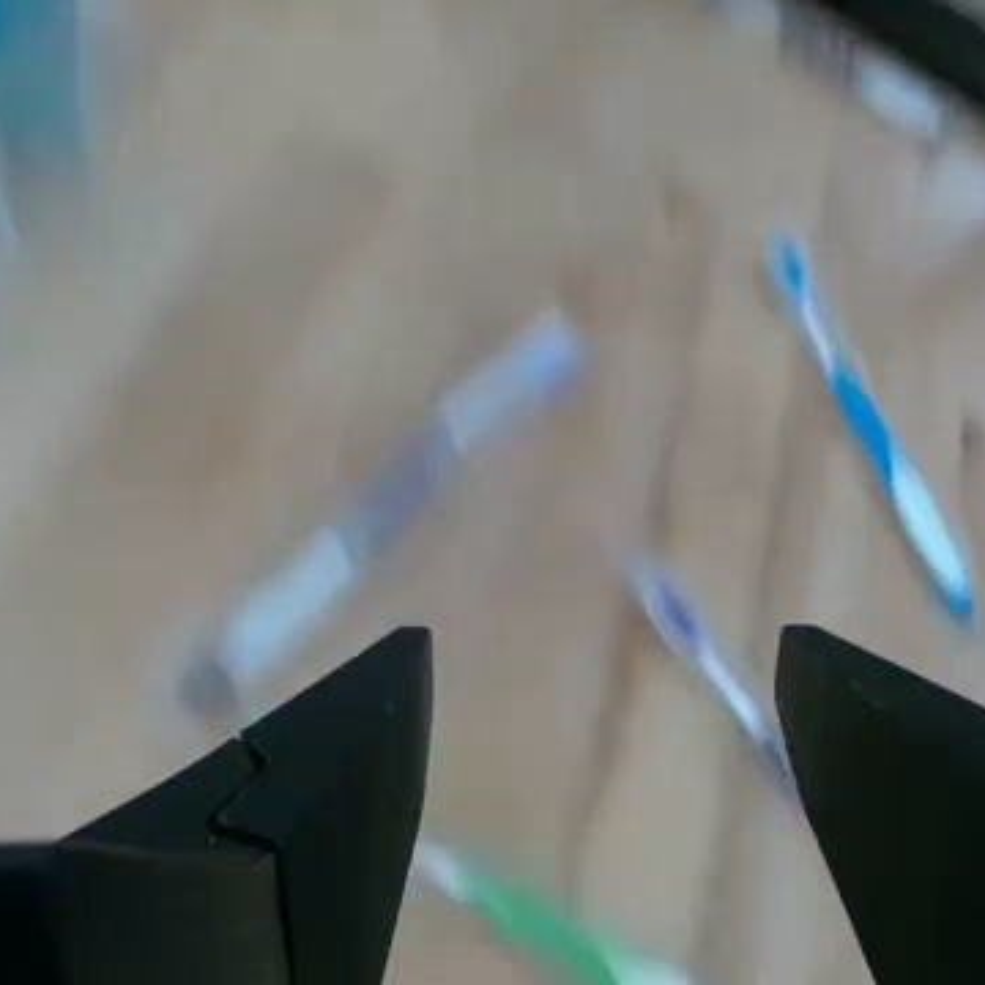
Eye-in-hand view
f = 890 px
> If the image were mirrored left-to-right, which side would the green-bristled toothbrush seen at (526, 917) be on relative to the blue-bristled toothbrush seen at (934, 537), right or left?
[A] right
[B] left
[A]
> Measuring distance in pixels from the image's bottom edge, which of the blue-bristled toothbrush seen at (934, 537) or the green-bristled toothbrush seen at (526, 917) is closer?
[A] the green-bristled toothbrush
[B] the blue-bristled toothbrush
[A]
> A horizontal scan of the image sees the green-bristled toothbrush seen at (526, 917) before the blue-bristled toothbrush seen at (934, 537). At which edge, right or left, does the scan finish?
[A] right
[B] left
[A]
> Trimming the image from the bottom edge upward, which of the green-bristled toothbrush seen at (526, 917) or the blue-bristled toothbrush seen at (934, 537) stays visible longer?
[A] the blue-bristled toothbrush
[B] the green-bristled toothbrush
[A]
